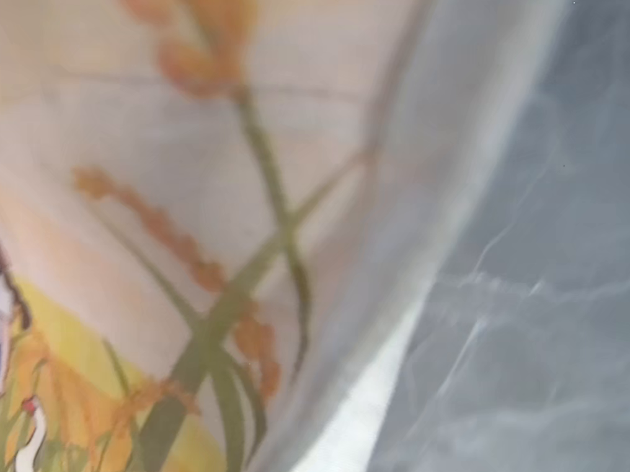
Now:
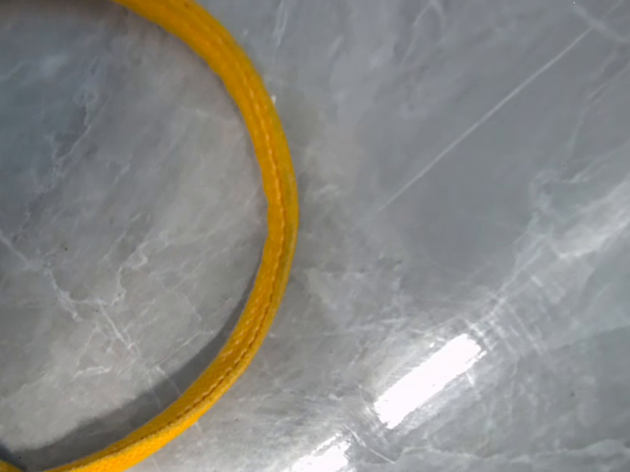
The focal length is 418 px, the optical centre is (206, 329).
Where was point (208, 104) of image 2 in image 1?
out of view
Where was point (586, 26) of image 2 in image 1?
out of view
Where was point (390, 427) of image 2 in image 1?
out of view
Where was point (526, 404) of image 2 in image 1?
out of view
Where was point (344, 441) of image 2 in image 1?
out of view
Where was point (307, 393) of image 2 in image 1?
out of view
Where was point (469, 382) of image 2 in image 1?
out of view
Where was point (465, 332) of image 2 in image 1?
out of view
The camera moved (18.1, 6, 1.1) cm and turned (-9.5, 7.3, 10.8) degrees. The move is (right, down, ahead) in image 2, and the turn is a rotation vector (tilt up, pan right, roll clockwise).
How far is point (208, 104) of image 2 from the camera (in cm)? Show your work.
In image 1: out of view, so can't triangulate
Estimated depth ≈ 13.5 cm
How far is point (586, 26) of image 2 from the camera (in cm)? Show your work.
In image 1: out of view, so can't triangulate
Estimated depth ≈ 11.2 cm
